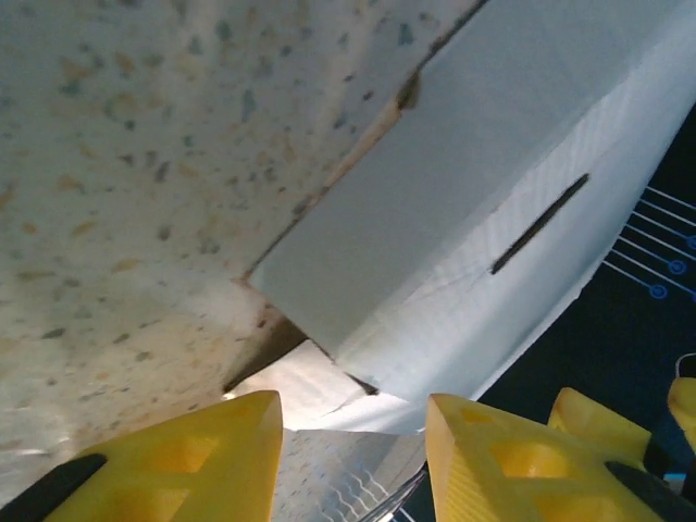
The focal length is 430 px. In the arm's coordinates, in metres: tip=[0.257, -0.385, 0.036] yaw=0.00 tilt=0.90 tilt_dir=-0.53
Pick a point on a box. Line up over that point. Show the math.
Box: pixel (457, 184)
Going straight down, the gripper lands at: (312, 377)
Error right in the image ≈ 0.039 m
Error up in the image ≈ 0.037 m
Image right, in the arm's axes = (cos(yaw), sin(yaw)) = (cos(0.00), sin(0.00)) = (1.000, 0.000)
Image up, in the arm's axes = (-sin(yaw), cos(yaw)) = (0.000, 1.000)
Move = error right · image right + error up · image up = 0.039 · (1.000, 0.000) + 0.037 · (0.000, 1.000) = (0.039, 0.037) m
Goal = tip + move = (0.257, -0.385) + (0.039, 0.037) = (0.296, -0.348) m
Length of the move = √(0.039² + 0.037²) = 0.054 m
Lined up before moving (within 0.02 m)? 0.054 ≥ 0.02, so no
